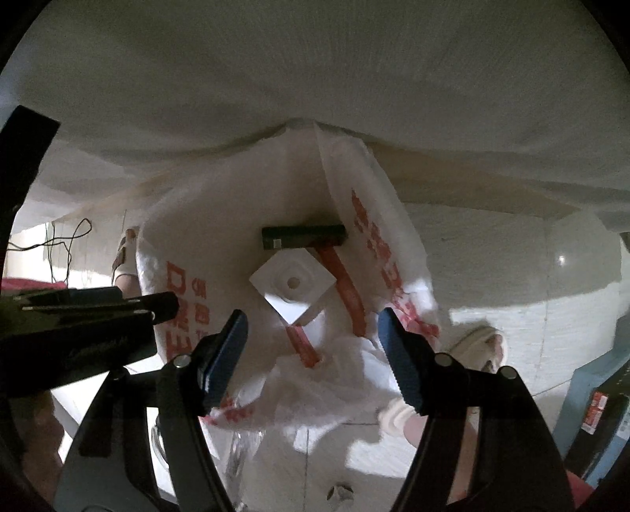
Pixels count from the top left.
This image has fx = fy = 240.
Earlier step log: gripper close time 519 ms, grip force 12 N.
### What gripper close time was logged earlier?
519 ms

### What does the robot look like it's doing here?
Putting items into or taking them out of a bag.

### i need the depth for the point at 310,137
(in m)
0.17m

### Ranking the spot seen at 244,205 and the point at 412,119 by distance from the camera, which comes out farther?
The spot seen at 244,205

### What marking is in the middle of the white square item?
A round, ring-like mark.

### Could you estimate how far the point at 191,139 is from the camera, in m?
0.14m

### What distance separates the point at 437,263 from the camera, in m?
0.37m

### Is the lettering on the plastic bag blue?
No, it's red.

